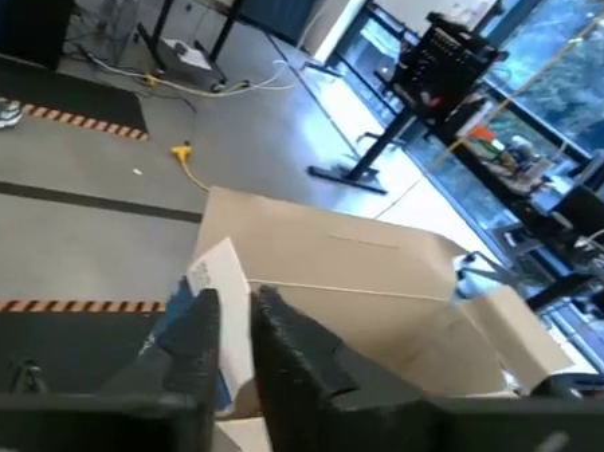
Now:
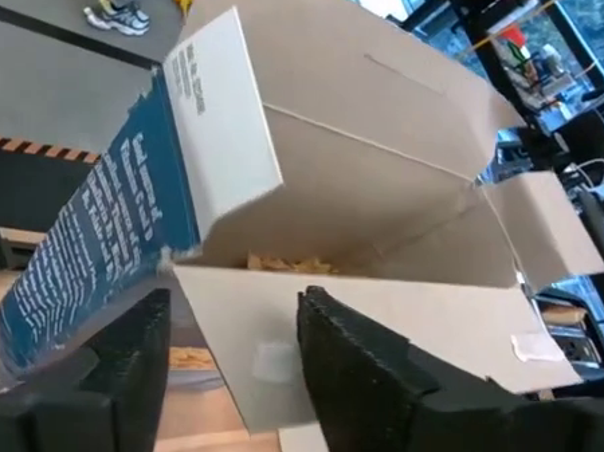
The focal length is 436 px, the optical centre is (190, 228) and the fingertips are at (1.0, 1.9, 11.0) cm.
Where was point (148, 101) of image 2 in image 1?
[178, 297]
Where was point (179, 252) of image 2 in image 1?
[219, 411]
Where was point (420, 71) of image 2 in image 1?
[376, 236]
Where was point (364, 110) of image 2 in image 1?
[338, 265]
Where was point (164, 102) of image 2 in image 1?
[190, 300]
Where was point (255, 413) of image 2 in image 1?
out of view
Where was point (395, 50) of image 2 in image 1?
[352, 228]
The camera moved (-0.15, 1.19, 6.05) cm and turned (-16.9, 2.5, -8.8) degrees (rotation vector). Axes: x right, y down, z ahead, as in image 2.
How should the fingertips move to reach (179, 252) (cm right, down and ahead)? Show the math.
In image 1: (219, 411)
Lens distortion: small
Corrected for the turn = (219, 411) rotated by (16.9, -2.5, 8.8) degrees = (182, 274)
Parallax in y = 274 - 252 = 22 px
Pixels from centre = 274 - 228 = 46 px
Depth = (focal length · move down - pixels from centre · move ahead) / parallax = (436 · 1.19 - 46 · 6.05) / 22 = (518.84 - 278.3) / 22 = 240.54 / 22 = 10.9 cm
Right of the camera = (x - centre x) · depth / focal length = (179 - 190) · 10.9 / 436 = -0.3 cm
Down from the camera = (y - centre y) · depth / focal length = (252 - 228) · 10.9 / 436 = 0.6 cm
From the fingertips = (right, down, depth) - fingertips = (-0.3, 0.6, 10.9) - (1.0, 1.9, 11.0) = (-1.3, -1.3, -0.1) cm
Between the fingers? maybe
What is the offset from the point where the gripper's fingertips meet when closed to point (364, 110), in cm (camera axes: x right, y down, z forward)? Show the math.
In image 1: (338, 265)
Lens distortion: small
Corrected for the turn = (338, 265) rotated by (16.9, -2.5, 8.8) degrees = (321, 157)
Parallax in y = 157 - 110 = 47 px
Pixels from centre = 157 - 228 = -71 px
Depth = (focal length · move down - pixels from centre · move ahead) / parallax = (436 · 1.19 - (-71) · 6.05) / 47 = (518.84 - (-429.55)) / 47 = 948.39 / 47 = 20.2 cm
Right of the camera = (x - centre x) · depth / focal length = (364 - 190) · 20.2 / 436 = 8.1 cm
Down from the camera = (y - centre y) · depth / focal length = (110 - 228) · 20.2 / 436 = -5.5 cm
From the fingertips = (right, down, depth) - fingertips = (8.1, -5.5, 20.2) - (1.0, 1.9, 11.0) = (7.1, -7.4, 9.2) cm
Between the fingers? no
